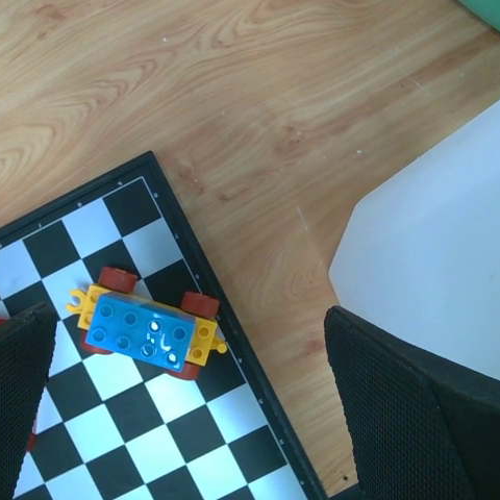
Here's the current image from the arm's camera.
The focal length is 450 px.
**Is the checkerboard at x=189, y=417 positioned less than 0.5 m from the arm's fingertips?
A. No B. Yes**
B

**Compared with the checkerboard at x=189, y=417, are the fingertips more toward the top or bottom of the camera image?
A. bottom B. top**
B

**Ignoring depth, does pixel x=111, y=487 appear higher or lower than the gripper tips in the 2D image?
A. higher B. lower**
B

